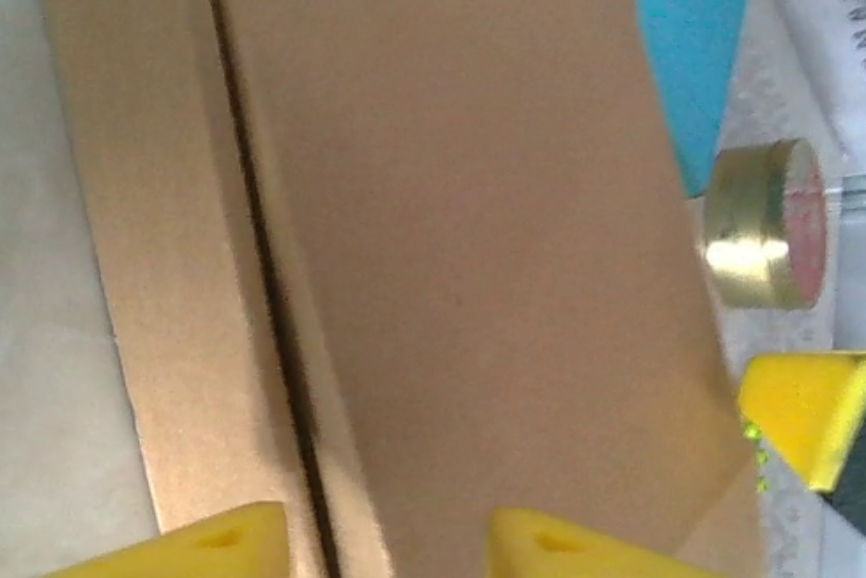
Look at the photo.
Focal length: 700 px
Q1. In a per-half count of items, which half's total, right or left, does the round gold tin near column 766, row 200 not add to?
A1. left

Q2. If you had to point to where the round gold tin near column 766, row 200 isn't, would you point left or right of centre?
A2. left

